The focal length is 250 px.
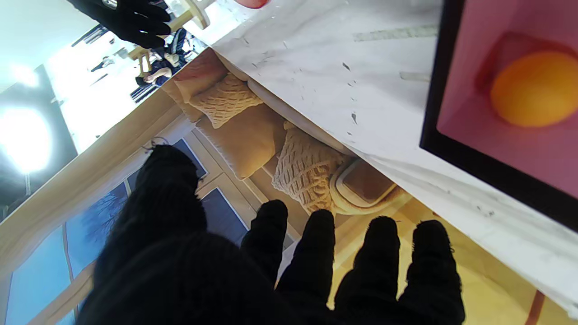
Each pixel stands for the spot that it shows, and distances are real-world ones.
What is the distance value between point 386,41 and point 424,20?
1.71 inches

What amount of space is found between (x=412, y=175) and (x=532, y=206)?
0.241 meters

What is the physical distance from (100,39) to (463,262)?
394.2cm

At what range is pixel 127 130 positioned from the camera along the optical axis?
883 millimetres

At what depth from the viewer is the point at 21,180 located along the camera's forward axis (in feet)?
10.911

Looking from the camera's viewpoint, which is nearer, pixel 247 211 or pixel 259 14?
pixel 259 14

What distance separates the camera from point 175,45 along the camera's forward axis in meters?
3.525

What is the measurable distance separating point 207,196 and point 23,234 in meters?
0.729

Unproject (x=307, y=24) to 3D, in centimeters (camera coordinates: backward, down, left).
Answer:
(-29.3, -16.7, -2.3)

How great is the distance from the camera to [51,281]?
655 mm

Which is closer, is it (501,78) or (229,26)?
(501,78)

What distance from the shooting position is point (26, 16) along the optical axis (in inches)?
32.20

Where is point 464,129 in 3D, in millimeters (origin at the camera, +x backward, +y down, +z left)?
(-155, -23, -112)

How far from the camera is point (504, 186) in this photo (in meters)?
0.132

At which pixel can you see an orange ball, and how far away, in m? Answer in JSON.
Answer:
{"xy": [535, 88], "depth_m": 0.124}

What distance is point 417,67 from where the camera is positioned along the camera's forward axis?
8.42 inches

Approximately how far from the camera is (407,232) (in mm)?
451

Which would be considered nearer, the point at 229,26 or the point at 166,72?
the point at 229,26
